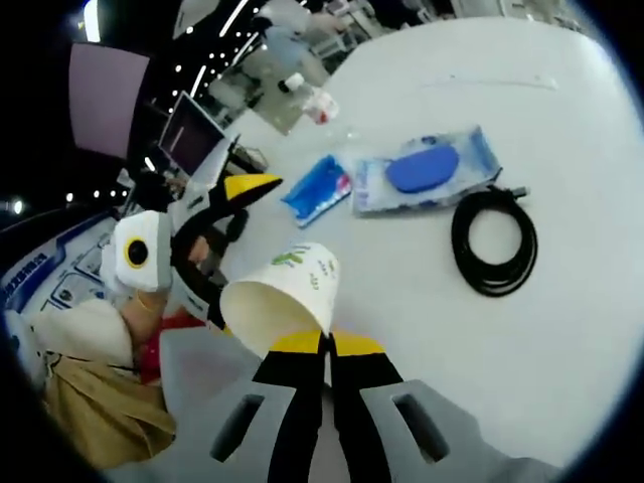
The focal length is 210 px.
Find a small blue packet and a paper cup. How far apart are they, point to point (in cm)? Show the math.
Small blue packet: pixel (325, 185), depth ≈ 37.3 cm
Paper cup: pixel (300, 301), depth ≈ 10.6 cm
Gap across the image ≈ 12.6 cm
Depth gap = 37.3 - 10.6 = 26.7 cm
Total distance = sqrt(gap across the image^2 + depth gap^2) = sqrt(12.6^2 + 26.7^2) = 29.5 cm
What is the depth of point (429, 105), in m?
0.310
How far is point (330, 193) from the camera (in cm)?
37.0
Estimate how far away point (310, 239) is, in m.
0.365
